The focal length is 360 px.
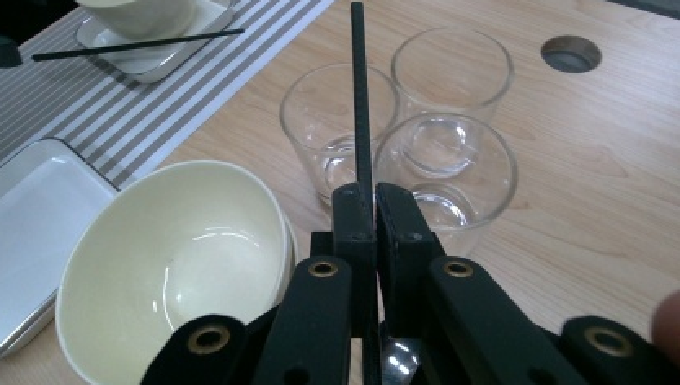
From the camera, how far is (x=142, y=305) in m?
0.213

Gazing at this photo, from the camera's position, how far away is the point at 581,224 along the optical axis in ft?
0.809

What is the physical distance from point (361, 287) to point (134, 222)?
7.14 inches

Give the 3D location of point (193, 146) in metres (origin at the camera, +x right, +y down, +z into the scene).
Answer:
(-0.135, -0.043, 0.326)

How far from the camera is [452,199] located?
25.8 cm

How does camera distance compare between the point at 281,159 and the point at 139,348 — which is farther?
the point at 281,159

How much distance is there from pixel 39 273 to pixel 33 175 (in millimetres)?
103

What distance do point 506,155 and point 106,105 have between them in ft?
1.261

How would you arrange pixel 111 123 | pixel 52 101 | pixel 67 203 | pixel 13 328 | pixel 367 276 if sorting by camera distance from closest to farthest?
1. pixel 367 276
2. pixel 13 328
3. pixel 67 203
4. pixel 111 123
5. pixel 52 101

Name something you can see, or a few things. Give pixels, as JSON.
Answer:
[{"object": "thin black chopstick", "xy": [359, 95]}]

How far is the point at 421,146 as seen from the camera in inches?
9.29

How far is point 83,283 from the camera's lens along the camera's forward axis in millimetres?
189

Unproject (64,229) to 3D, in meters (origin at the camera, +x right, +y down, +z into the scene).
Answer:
(-0.232, 0.031, 0.295)

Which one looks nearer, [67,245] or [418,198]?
[418,198]

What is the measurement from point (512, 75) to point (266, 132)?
20.4cm

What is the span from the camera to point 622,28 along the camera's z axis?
32.7 centimetres

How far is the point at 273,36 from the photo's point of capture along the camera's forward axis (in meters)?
0.384

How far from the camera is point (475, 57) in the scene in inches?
9.30
